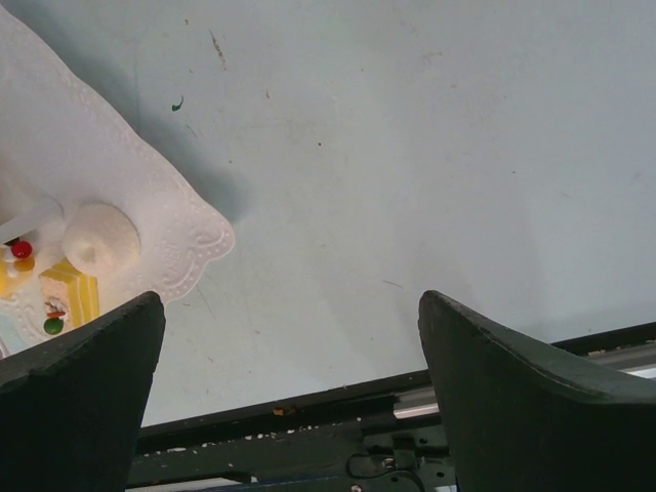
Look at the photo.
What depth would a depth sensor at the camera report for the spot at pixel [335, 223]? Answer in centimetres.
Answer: 30.5 centimeters.
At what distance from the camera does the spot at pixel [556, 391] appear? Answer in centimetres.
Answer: 7.4 centimeters.
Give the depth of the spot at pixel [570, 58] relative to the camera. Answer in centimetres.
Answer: 24.1 centimeters.
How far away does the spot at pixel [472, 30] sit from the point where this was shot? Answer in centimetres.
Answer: 24.2 centimeters.
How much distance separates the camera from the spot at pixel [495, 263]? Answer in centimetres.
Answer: 29.8 centimeters.
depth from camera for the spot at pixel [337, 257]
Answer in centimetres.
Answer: 31.7 centimeters.
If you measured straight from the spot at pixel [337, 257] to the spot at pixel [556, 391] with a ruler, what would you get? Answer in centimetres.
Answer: 24.5 centimeters.
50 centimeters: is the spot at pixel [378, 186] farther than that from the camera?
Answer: No.
